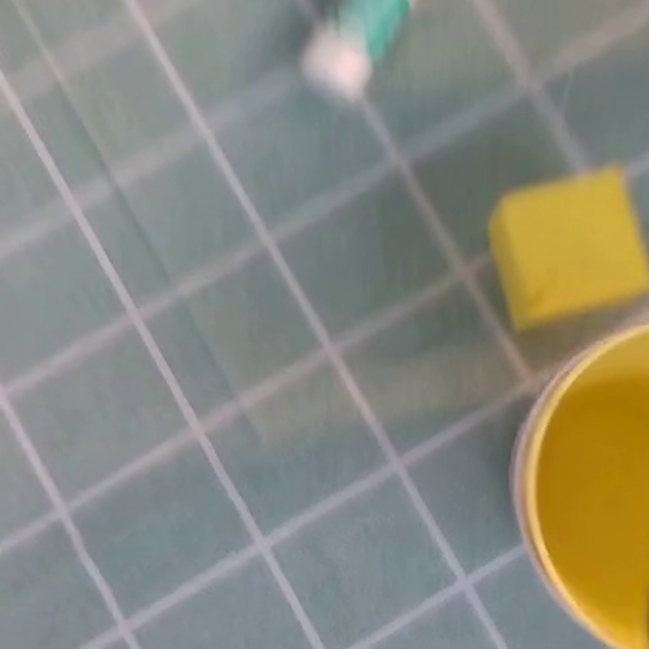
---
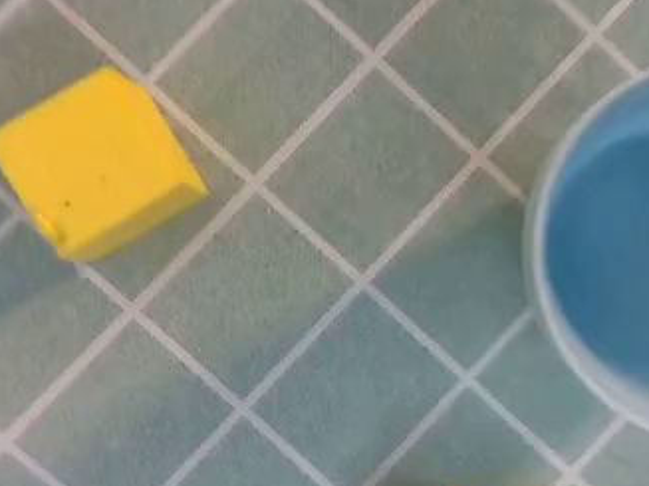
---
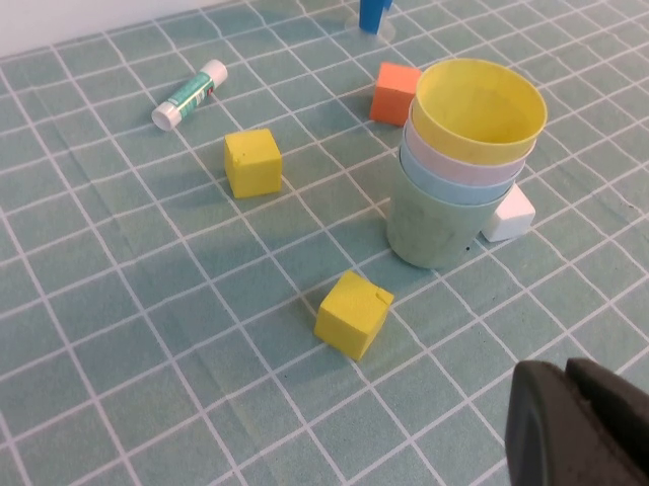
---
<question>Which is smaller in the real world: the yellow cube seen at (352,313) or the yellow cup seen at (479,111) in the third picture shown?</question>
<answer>the yellow cube</answer>
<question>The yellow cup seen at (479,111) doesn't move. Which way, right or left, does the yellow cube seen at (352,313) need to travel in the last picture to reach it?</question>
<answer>right</answer>
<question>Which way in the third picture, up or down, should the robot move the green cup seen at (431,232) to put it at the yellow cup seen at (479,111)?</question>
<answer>up</answer>
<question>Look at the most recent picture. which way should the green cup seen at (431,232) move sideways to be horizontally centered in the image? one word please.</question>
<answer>left</answer>
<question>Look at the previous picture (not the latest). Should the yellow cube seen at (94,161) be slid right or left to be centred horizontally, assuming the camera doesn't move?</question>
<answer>right</answer>
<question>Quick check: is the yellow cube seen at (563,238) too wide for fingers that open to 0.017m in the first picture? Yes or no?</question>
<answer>yes</answer>
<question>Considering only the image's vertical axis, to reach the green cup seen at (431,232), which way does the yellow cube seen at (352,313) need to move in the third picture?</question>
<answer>up</answer>
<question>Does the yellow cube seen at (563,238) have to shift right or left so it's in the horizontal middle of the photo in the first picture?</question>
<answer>left</answer>
